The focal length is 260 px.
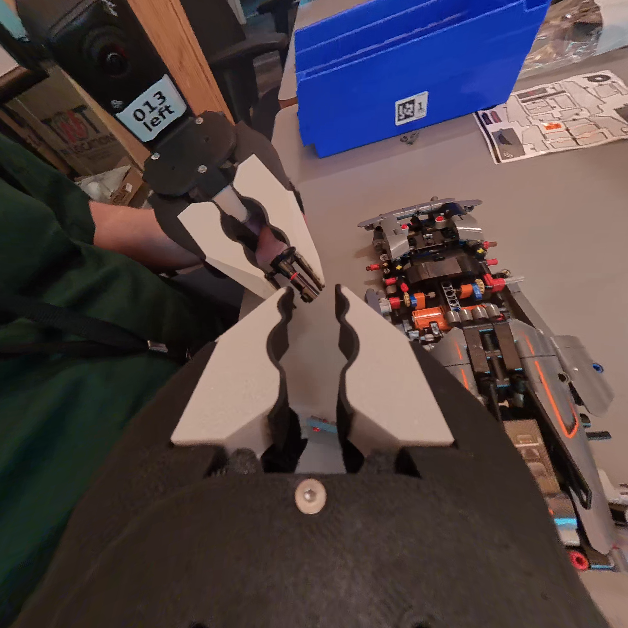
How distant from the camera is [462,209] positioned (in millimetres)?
235

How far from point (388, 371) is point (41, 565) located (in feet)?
0.697

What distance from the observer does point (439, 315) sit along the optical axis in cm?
21.3

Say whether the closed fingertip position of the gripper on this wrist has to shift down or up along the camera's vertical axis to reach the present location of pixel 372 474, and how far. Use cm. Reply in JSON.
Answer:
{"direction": "down", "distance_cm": 4.7}

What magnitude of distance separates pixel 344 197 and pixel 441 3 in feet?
1.186

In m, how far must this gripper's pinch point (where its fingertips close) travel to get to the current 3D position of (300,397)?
0.118

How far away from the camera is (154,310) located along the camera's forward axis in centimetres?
26.7

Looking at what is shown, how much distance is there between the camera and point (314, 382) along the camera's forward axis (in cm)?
23.3

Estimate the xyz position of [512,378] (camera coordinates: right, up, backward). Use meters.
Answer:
(0.108, -0.035, -0.144)

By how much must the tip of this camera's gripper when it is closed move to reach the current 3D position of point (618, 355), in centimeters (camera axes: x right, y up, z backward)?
(21.4, -4.4, -3.3)

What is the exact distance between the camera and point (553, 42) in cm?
34.6

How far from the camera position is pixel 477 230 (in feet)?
0.699

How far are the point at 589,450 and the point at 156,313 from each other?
0.333m

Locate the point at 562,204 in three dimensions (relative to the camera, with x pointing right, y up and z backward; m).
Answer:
(0.244, 0.108, -0.259)

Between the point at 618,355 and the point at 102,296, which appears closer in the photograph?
the point at 618,355

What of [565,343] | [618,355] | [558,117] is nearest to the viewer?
[565,343]

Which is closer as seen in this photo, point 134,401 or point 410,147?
point 134,401

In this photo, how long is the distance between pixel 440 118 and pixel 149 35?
1.451ft

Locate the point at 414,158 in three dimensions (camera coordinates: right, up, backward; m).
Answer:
(0.134, 0.208, -0.352)

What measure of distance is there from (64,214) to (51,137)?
289.9 centimetres

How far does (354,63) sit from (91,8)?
28.7 cm

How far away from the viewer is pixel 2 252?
0.587 feet

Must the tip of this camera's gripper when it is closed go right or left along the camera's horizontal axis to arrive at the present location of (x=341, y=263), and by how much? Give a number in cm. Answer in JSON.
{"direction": "right", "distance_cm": 3.0}

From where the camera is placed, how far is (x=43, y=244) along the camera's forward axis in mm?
208

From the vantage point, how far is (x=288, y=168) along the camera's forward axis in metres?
0.419

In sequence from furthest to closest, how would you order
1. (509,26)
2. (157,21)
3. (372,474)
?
(157,21)
(509,26)
(372,474)

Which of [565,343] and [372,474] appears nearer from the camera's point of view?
[372,474]
